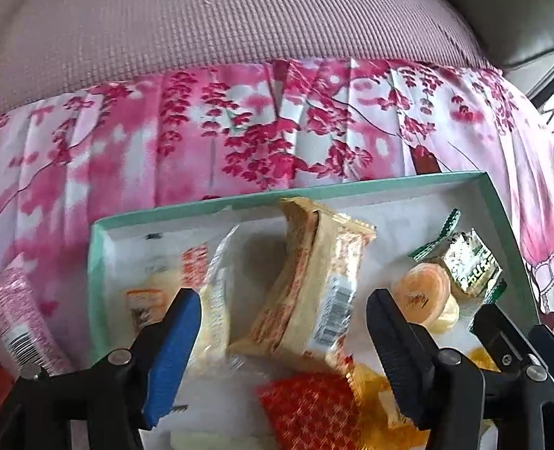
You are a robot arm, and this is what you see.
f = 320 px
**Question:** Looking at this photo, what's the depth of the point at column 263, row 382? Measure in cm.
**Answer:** Looks like 17.2 centimetres.

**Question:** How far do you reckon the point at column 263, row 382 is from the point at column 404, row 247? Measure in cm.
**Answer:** approx 13.3 centimetres

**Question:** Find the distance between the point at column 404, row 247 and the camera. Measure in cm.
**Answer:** Maybe 21.7 centimetres.

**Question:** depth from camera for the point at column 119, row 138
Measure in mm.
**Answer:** The camera is 217 millimetres from the point at column 119, row 138.

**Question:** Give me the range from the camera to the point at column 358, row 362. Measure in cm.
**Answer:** 17.3 centimetres.

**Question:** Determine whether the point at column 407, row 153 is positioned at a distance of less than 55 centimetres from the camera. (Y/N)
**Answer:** Y

